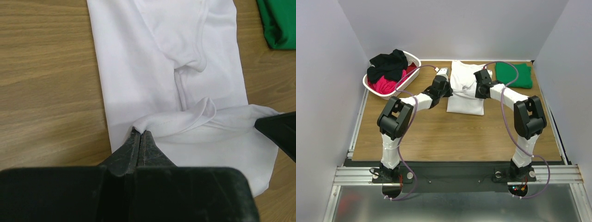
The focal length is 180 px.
Operator: How far would I have to move to get from the white t-shirt at <139, 69> to point <16, 7> in a straight line, in inches?
Robot: 5.3 inches
Operator: Quick check: how far is point <46, 28> from point <218, 84>, in inches?
Robot: 8.8 inches
Operator: Estimate the camera's range to point <46, 28>. (Unit: inches)
Robot: 7.3 inches
Operator: Does point <218, 84> appear closer to the camera than point <145, 122> in this picture?
Robot: No
Operator: How far is the white t-shirt at <139, 69> from me, looking through this camera, in inches?
Robot: 8.1 inches
Operator: Find the distance between point <73, 35> and the camera. (Unit: inches)
Robot: 7.7 inches
Operator: Checking: how far is point <16, 7> from my camera right now, in inches?
Robot: 7.0 inches
